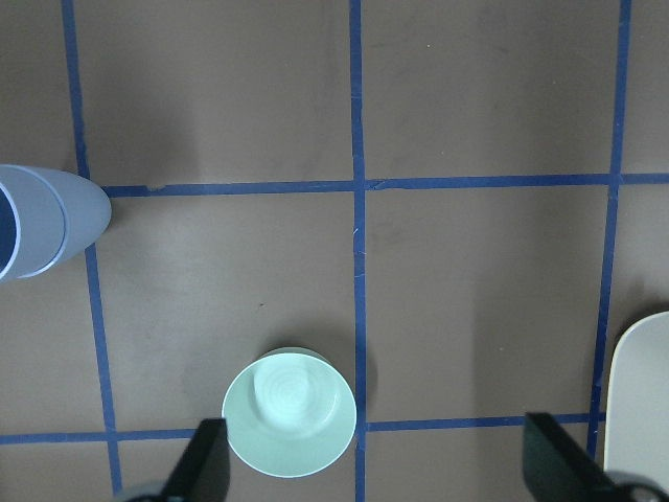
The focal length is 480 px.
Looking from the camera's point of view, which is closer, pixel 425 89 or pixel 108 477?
pixel 425 89

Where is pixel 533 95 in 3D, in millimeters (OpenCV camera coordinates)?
(171, -135, 428)

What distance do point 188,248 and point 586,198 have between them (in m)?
0.370

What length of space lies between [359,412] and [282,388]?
7.9 centimetres

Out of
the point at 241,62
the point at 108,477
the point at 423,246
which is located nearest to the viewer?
the point at 241,62

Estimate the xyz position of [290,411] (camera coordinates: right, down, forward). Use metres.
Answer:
(-0.050, 0.160, 0.473)

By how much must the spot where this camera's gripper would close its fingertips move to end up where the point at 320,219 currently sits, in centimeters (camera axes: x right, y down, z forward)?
(-2.9, -8.6, 28.2)

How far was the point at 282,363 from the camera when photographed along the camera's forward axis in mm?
463

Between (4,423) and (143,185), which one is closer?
(143,185)

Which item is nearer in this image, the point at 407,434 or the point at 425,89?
the point at 425,89

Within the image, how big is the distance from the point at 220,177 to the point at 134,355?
0.189 metres

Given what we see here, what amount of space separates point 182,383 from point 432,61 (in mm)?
376

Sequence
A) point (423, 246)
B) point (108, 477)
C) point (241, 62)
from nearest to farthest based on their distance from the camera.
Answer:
point (241, 62), point (423, 246), point (108, 477)

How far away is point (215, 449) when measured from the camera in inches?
5.13

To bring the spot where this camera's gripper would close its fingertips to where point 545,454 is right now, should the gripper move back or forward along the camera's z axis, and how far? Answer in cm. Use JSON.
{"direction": "back", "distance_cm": 2.9}

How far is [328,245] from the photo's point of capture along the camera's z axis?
446mm

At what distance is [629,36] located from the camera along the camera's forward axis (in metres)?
0.422

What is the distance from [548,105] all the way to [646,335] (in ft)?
0.793

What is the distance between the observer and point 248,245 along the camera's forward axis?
443 mm

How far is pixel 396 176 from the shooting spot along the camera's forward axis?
1.434 feet

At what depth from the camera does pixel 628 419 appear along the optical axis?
0.481 m

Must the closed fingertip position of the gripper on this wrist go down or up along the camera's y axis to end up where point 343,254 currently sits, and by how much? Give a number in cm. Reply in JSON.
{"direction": "up", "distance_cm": 5.4}

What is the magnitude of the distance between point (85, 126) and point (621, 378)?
553 mm

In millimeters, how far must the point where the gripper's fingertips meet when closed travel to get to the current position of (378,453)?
358

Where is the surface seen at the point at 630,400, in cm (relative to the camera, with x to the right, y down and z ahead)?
(28.8, 15.1, 47.7)

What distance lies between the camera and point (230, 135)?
1.396 feet

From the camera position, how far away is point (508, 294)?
461mm
